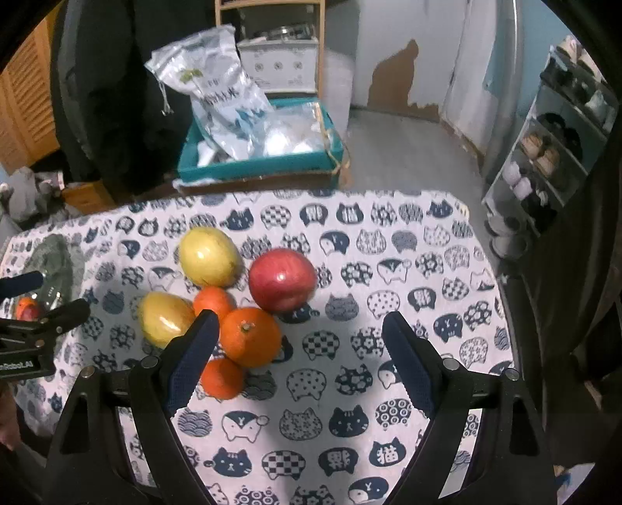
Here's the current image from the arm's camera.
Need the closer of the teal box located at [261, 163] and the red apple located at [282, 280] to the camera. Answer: the red apple
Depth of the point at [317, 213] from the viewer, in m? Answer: approx. 0.329 m
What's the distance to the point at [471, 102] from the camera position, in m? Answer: approx. 1.031 m
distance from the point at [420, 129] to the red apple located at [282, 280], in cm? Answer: approx. 157.2 cm
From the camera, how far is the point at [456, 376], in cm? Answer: approx. 6.3 cm
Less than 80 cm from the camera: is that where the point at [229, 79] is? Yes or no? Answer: yes
